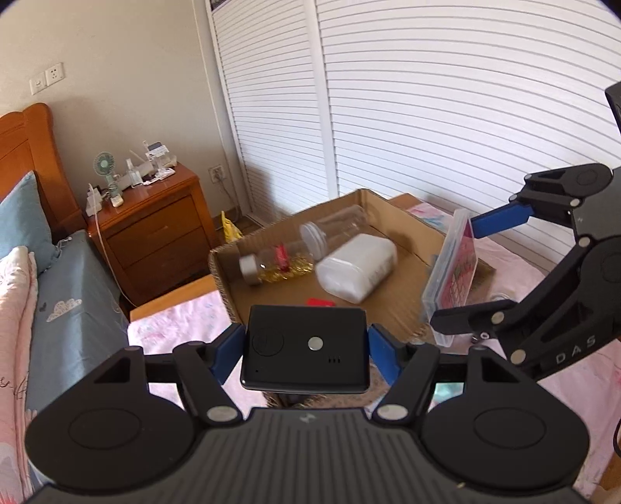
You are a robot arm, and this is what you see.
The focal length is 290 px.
1. How far apart are the spot at [430, 159] and the spot at [424, 81] in real space, point to point? A rough figure will do. Write numbers in words.
seventeen centimetres
2. Find the depth of the spot at [258, 241]. A rough figure will do. Write numbers in words.
thirty-nine centimetres
3. camera to the spot at [470, 253] distance pls
A rough figure will do. Write numbers in words.
nineteen centimetres
4. Please report the distance between the lens and the spot at [430, 159]. A rough figure will do. Write numbers in words.
fifty-six centimetres
5. Please estimate how far the spot at [202, 76] lies from the spot at [258, 241]. A rough figure will do. Write numbers in words.
one hundred twenty-three centimetres
6. Tell me which of the spot at [80, 164] and the spot at [424, 81] sits nearer to the lens.
the spot at [424, 81]
